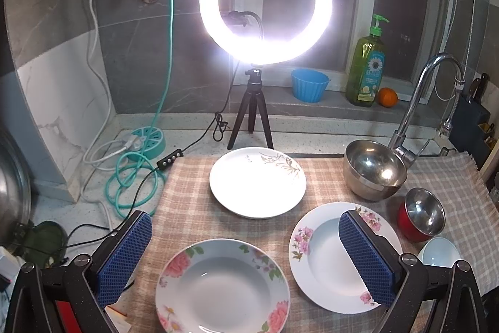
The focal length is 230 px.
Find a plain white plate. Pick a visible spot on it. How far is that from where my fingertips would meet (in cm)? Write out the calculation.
Where the fingertips would meet: at (245, 205), depth ≈ 13.1 cm
Plain white plate: at (256, 183), depth ≈ 44.5 cm
Ahead = object depth - fingertip depth = 44.5 - 13.1 = 31.4 cm
Right of the fingertips ≈ 2.3 cm
Down from the fingertips ≈ 3.9 cm
Straight-line distance = √(ahead² + right² + down²) = √(31.4² + 2.3² + 3.9²) = 31.7 cm
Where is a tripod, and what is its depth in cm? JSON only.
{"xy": [252, 97], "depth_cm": 49.5}
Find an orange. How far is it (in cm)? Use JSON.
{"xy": [386, 95], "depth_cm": 61.0}
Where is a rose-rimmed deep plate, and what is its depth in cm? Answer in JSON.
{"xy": [222, 295], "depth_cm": 26.8}
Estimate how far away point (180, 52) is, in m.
0.515
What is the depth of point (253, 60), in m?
0.429
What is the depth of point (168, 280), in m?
0.258
